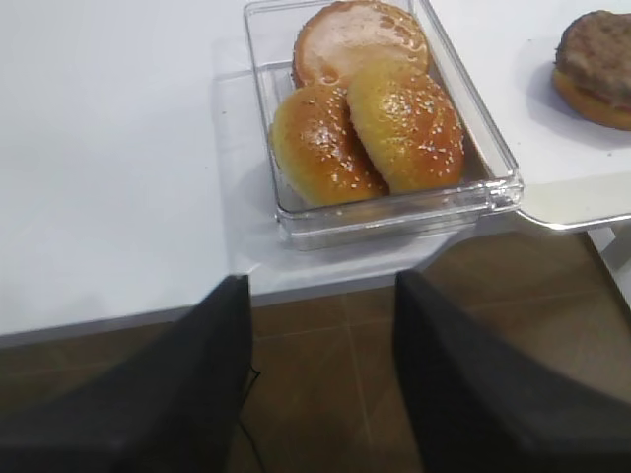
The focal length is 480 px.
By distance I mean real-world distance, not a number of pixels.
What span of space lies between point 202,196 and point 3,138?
0.17 m

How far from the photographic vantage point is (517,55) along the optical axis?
389 millimetres

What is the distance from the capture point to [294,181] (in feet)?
0.87

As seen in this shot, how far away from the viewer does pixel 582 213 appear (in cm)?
28.5

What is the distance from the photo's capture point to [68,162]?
1.126 feet

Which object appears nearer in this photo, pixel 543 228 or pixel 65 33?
pixel 543 228

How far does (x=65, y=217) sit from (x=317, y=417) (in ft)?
2.56

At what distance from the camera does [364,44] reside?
34.0 centimetres

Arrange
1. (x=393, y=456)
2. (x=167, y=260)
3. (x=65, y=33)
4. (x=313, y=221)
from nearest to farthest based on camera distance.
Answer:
(x=313, y=221) → (x=167, y=260) → (x=65, y=33) → (x=393, y=456)

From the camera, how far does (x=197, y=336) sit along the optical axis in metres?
0.09

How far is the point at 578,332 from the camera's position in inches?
39.95

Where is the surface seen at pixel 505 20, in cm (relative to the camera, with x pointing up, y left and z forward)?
(16.7, -16.2, 41.8)

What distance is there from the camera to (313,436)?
94.5 cm

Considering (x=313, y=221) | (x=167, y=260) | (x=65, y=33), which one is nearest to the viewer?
(x=313, y=221)

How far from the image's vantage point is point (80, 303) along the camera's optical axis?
0.912 feet

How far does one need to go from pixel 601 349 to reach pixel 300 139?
0.99 meters

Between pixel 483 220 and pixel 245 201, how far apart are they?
146 millimetres

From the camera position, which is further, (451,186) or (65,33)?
(65,33)

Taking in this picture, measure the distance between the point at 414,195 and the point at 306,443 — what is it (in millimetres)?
833

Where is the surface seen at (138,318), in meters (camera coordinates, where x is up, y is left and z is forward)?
(-0.059, 0.100, 0.273)

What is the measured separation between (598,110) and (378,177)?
0.557 ft

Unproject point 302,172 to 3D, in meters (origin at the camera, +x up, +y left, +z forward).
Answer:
(0.022, 0.008, 0.260)
